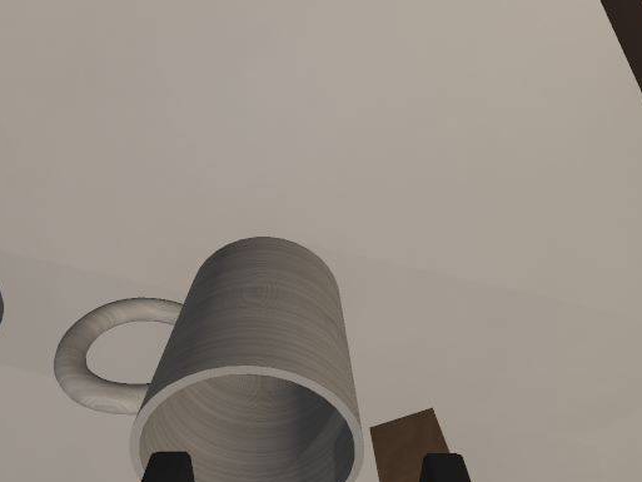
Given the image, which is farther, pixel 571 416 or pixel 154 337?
pixel 571 416

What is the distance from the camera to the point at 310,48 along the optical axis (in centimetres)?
17.6

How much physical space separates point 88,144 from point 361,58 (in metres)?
0.12

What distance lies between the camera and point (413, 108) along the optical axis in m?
0.19

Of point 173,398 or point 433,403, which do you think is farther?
point 433,403

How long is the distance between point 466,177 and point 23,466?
11.55 inches

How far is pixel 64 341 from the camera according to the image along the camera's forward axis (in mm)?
159

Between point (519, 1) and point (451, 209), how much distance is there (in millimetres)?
83

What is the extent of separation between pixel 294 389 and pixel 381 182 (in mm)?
104

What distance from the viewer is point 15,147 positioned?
186mm

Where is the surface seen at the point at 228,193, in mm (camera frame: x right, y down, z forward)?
(-40, -21, 198)

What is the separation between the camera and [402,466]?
0.23 metres

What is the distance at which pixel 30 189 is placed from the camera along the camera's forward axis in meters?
0.19

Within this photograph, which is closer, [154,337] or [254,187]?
[254,187]

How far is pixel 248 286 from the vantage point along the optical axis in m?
0.17

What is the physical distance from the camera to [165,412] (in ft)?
0.54

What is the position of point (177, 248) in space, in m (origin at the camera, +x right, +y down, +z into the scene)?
(-0.066, 0.004, 0.208)

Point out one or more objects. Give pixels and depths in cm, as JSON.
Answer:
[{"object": "mug", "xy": [239, 421], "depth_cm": 19.5}, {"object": "block", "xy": [403, 473], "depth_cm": 22.6}]
